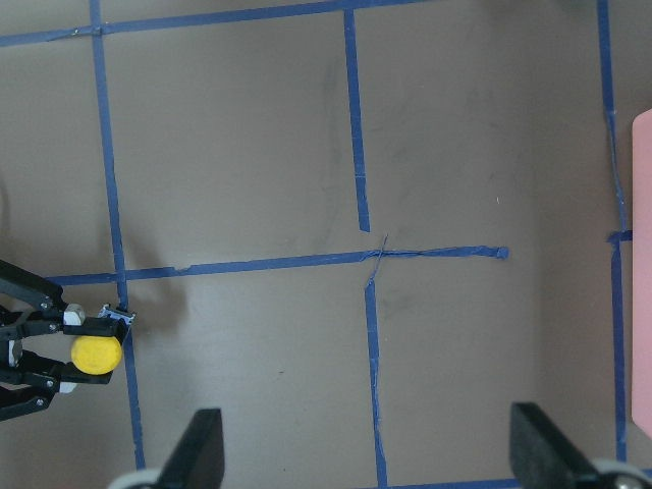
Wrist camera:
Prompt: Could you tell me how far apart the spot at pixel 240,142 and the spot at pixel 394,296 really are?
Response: 20.9 centimetres

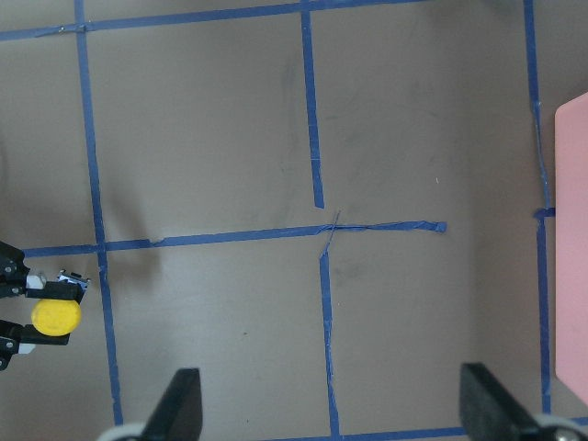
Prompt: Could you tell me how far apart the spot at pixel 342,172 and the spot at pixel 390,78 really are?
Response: 11.0 centimetres

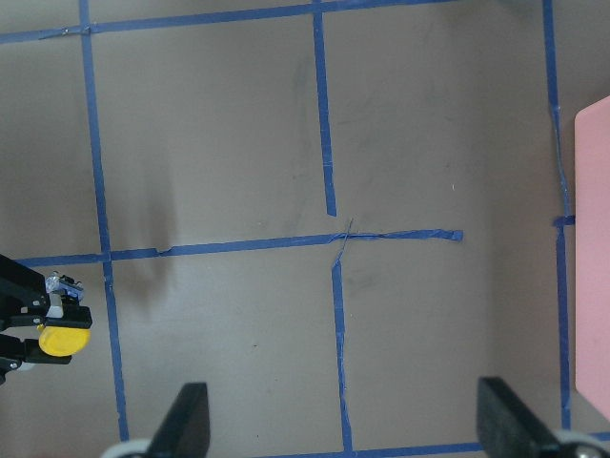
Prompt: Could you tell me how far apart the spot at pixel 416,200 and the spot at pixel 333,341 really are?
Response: 17.2 centimetres

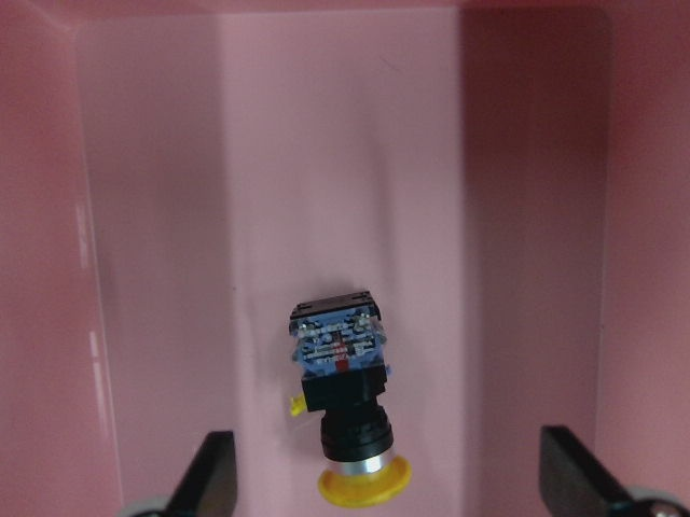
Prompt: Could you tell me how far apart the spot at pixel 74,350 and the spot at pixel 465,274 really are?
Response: 16.3 centimetres

